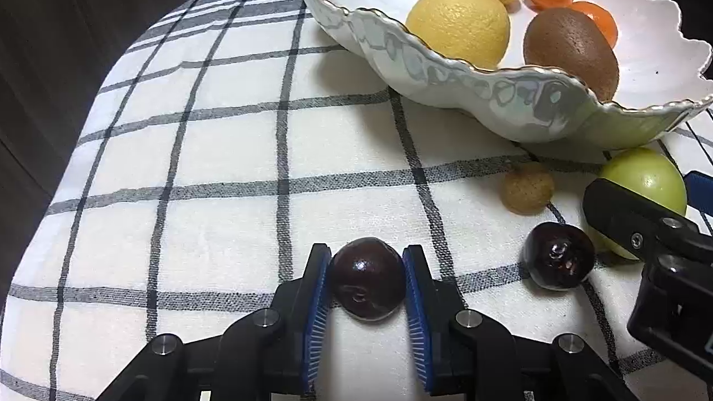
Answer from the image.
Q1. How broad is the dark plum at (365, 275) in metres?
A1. 0.027 m

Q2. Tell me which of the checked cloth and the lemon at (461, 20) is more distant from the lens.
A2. the checked cloth

